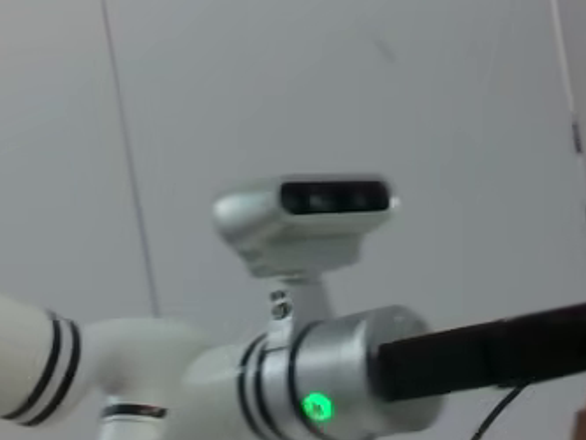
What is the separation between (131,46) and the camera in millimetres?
878

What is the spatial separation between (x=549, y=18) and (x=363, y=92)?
0.18m

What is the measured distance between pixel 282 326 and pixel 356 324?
0.05 m

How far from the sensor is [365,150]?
921mm

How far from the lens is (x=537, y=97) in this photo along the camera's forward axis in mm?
951

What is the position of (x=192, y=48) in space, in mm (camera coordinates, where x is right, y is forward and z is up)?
(-84, 888, 144)

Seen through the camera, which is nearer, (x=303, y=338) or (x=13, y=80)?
(x=303, y=338)

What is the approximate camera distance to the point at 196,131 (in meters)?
0.89

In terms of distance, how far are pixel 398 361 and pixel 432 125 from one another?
53.2cm

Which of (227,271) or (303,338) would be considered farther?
(227,271)

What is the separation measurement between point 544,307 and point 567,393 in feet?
0.27

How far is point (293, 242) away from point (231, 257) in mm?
433

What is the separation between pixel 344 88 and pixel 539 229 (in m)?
0.22

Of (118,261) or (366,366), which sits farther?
(118,261)

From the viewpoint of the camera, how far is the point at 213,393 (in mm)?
507

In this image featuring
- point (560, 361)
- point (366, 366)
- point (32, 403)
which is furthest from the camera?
point (32, 403)

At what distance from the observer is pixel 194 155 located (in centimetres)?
89.1

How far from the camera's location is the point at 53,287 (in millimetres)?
870

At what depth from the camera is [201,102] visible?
89.1 centimetres

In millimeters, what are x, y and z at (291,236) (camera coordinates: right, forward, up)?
(-1, 466, -7)

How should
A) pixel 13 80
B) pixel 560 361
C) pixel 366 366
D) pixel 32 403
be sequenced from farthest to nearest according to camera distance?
1. pixel 13 80
2. pixel 32 403
3. pixel 366 366
4. pixel 560 361

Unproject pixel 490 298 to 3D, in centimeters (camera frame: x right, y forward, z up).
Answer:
(17.5, 94.8, -6.9)

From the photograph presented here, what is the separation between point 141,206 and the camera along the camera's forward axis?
88.3 cm
